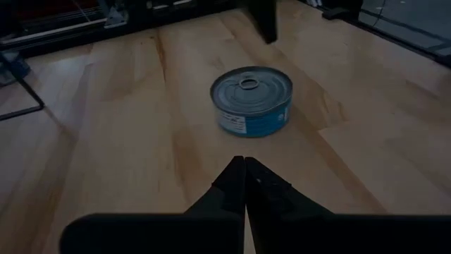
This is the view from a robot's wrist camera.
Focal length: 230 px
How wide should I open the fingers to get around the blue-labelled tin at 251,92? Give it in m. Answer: 0.074 m.
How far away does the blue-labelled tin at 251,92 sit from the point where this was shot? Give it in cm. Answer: 22.7 cm.
